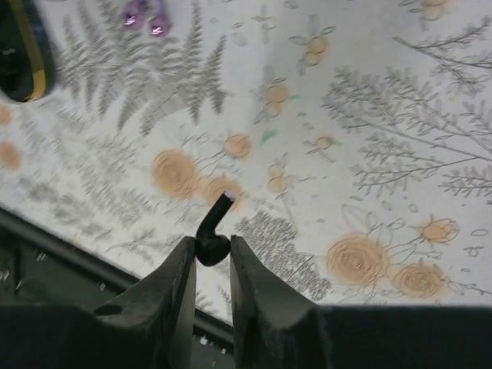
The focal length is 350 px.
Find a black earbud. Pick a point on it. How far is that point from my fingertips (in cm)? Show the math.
Where the fingertips would meet: pixel (213, 243), depth ≈ 14.9 cm
Black earbud: pixel (213, 244), depth ≈ 14.3 cm
Forward = object depth − fingertip depth = 14.3 − 14.9 = -0.6 cm
Right of the fingertips ≈ 0.0 cm
Down from the fingertips ≈ 0.0 cm
Total distance = √(forward² + right² + down²) = √((-0.6)² + 0.0² + 0.0²) = 0.6 cm
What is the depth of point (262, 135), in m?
0.238
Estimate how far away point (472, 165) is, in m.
0.200
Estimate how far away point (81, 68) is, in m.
0.267
